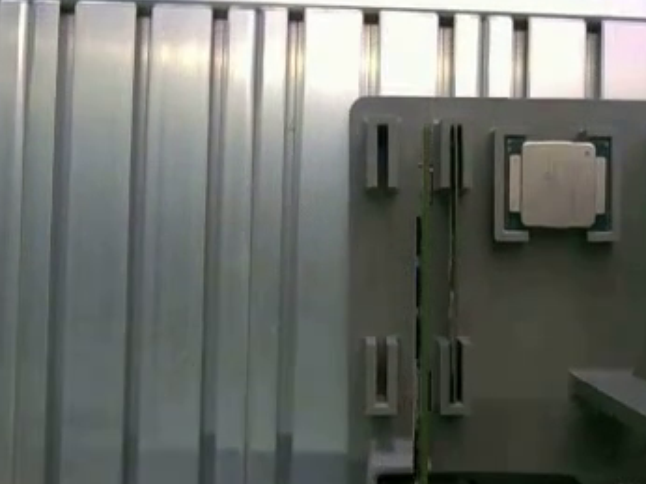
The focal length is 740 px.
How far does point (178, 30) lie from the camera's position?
15.48 inches

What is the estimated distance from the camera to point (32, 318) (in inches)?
15.45

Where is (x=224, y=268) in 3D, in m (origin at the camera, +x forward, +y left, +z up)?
(0.390, 0.050, -0.014)

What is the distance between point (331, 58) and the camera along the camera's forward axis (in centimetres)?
38.9

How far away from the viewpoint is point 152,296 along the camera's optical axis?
390 mm

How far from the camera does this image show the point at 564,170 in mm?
359

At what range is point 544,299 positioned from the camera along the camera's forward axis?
0.371 meters

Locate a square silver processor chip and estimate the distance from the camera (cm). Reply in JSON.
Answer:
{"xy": [557, 180], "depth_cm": 35.9}

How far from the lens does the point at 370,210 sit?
37.6cm

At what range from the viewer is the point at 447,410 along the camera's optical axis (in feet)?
1.156

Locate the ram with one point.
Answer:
(421,346)

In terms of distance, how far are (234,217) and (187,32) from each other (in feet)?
0.330

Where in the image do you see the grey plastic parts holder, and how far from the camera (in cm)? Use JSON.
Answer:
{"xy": [538, 326], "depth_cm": 37.1}

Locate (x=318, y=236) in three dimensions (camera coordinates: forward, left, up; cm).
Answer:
(38.5, 0.2, 0.3)

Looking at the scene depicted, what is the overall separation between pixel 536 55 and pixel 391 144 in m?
0.099

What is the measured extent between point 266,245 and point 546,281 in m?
0.146

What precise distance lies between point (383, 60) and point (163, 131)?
0.121m
